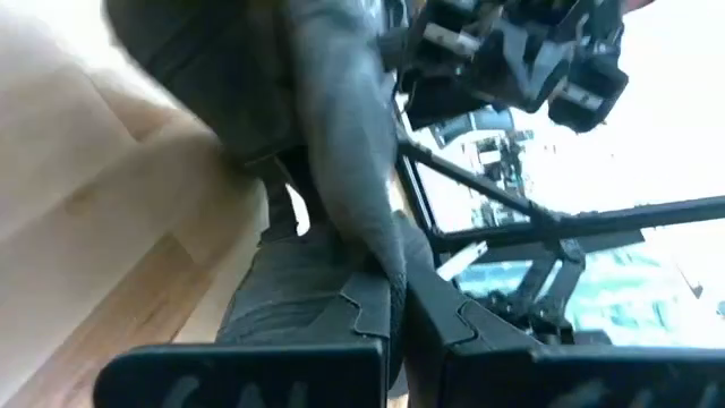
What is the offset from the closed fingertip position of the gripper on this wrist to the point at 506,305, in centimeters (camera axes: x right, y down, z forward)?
(31.0, 20.3, 71.8)

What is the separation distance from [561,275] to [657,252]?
2.22 m

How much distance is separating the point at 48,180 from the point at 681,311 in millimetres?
3072

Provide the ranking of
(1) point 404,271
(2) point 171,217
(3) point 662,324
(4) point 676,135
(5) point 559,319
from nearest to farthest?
1. (1) point 404,271
2. (2) point 171,217
3. (5) point 559,319
4. (3) point 662,324
5. (4) point 676,135

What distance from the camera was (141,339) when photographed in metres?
0.19

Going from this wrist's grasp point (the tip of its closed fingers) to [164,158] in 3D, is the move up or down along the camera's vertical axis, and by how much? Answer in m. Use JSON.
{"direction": "up", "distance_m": 0.048}

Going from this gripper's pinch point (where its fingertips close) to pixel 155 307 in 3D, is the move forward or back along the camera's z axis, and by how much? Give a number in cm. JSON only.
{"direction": "forward", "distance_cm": 8.6}

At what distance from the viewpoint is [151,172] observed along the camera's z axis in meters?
0.20

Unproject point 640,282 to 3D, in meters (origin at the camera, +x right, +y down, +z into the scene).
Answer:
(1.815, 0.498, 2.393)

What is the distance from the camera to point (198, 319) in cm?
21.9

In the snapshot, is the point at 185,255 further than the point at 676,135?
No

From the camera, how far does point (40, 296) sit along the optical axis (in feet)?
0.50

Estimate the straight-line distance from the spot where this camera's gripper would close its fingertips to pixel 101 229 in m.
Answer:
0.15

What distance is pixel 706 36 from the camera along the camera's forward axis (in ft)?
10.90

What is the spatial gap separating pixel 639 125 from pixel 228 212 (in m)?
4.58

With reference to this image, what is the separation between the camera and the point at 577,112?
1.075 ft

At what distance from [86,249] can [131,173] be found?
46mm

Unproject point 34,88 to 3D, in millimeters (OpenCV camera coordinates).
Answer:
(-146, -52, 161)

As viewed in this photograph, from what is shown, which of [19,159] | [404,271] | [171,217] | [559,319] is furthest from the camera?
[559,319]

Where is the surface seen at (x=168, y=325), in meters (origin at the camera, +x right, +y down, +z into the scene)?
(-0.109, 0.065, 0.201)

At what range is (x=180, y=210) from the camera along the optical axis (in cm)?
21.9

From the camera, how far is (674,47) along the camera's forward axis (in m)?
3.47

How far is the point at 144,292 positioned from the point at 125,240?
2.9 centimetres

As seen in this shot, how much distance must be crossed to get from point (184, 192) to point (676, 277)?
3.07 m

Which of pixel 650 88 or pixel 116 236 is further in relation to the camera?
pixel 650 88

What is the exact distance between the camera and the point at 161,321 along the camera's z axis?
0.20 m

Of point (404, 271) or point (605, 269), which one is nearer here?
point (404, 271)
